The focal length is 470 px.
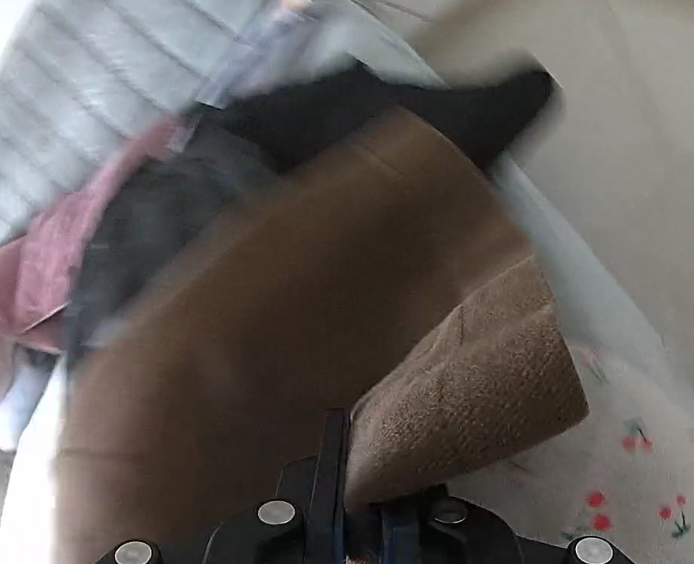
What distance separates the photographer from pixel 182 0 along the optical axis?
1.008 m

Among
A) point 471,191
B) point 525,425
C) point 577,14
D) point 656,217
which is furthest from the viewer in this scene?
point 577,14

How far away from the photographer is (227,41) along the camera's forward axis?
1.073 meters

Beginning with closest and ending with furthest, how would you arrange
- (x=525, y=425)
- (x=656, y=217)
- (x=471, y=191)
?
1. (x=525, y=425)
2. (x=471, y=191)
3. (x=656, y=217)

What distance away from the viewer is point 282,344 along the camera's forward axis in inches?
5.69

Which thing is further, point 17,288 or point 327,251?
point 17,288

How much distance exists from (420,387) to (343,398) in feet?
0.200

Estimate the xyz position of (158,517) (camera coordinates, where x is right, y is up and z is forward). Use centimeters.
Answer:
(-6.6, -8.1, 13.9)

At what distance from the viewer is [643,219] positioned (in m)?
0.571

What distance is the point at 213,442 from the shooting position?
14.1cm

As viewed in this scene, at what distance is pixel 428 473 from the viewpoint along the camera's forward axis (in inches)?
3.03

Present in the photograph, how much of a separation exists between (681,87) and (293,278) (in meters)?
0.815

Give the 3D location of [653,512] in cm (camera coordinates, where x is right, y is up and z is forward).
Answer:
(7.8, -5.8, 9.0)

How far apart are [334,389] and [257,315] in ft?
0.110

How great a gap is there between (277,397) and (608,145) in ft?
2.476

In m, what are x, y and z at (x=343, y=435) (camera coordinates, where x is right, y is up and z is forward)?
(-0.001, -0.033, 0.098)

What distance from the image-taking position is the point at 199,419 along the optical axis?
0.463 feet

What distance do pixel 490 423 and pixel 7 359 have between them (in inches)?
58.66

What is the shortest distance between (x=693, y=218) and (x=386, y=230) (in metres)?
0.595

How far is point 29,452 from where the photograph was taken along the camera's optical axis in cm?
100.5

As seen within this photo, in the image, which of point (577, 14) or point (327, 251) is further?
point (577, 14)

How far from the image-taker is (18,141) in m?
1.178

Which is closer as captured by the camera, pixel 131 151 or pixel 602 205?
pixel 602 205
